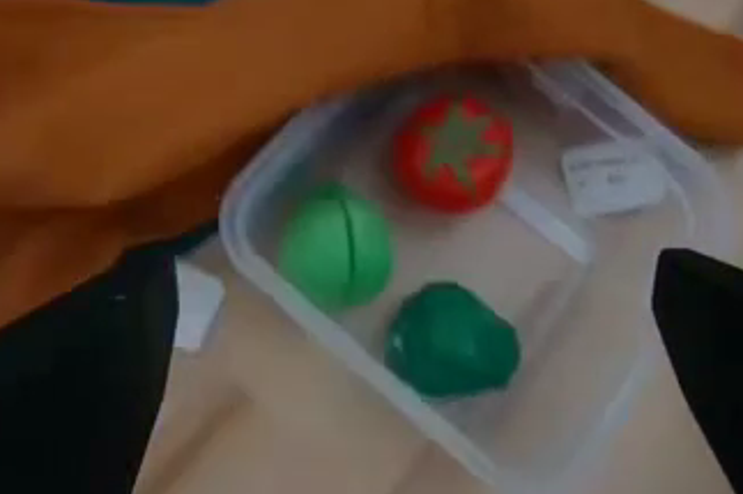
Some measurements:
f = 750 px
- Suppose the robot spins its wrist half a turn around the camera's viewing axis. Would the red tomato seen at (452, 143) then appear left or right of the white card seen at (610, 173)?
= right
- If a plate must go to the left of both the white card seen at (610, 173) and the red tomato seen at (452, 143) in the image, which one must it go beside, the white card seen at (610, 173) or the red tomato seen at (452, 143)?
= the red tomato
